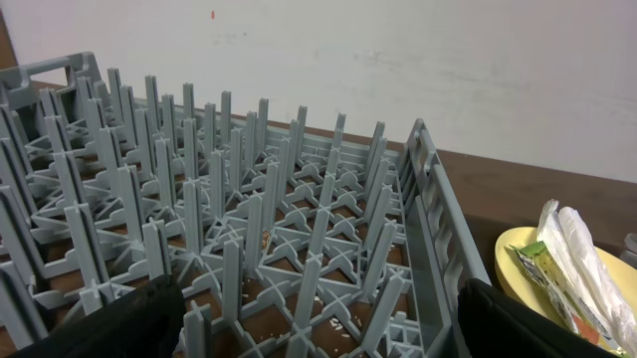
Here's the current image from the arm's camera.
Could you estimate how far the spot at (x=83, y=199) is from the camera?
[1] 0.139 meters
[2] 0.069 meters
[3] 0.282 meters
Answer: 3
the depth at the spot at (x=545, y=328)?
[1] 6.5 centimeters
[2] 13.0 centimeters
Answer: 1
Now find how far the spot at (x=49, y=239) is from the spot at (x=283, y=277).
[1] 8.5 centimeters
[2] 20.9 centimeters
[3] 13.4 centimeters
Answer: 2
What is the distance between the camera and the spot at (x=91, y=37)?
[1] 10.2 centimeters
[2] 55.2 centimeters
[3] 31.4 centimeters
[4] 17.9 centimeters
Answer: 2
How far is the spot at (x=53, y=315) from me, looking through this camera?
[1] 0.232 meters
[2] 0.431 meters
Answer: 1
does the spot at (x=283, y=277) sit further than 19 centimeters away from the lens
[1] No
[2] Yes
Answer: 2
